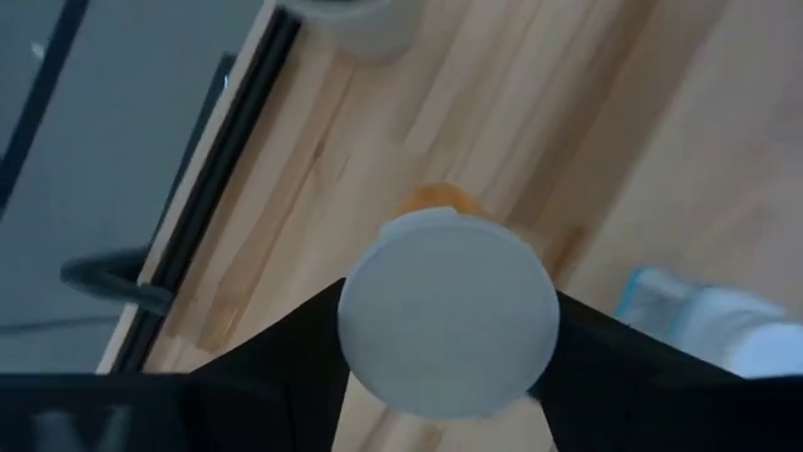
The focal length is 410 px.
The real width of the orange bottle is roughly 1.7 in.
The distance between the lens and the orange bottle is 3.3 in.
